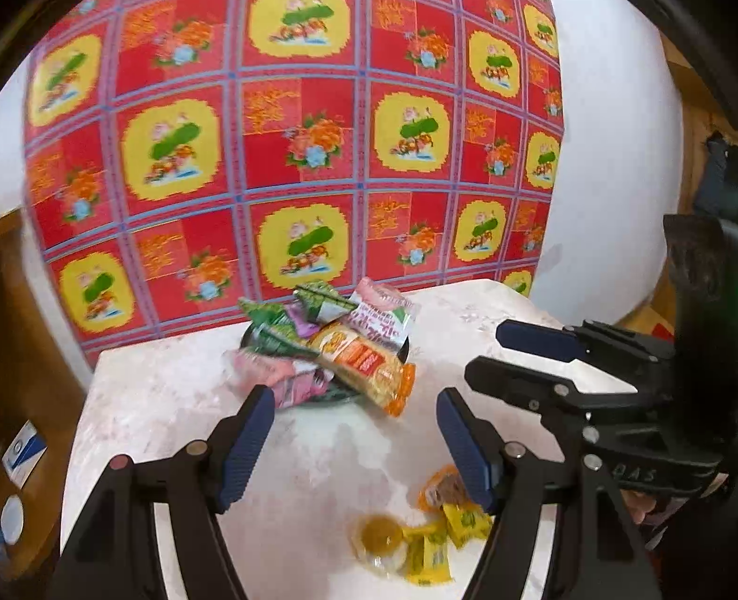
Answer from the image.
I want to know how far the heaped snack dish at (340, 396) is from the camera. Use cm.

Roughly 23.0 cm.

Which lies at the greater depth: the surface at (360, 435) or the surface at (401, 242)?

The surface at (401, 242).

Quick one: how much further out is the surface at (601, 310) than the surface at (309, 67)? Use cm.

Roughly 69.7 cm.

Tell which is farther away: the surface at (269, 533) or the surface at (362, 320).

The surface at (362, 320).

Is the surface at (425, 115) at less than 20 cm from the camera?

No.

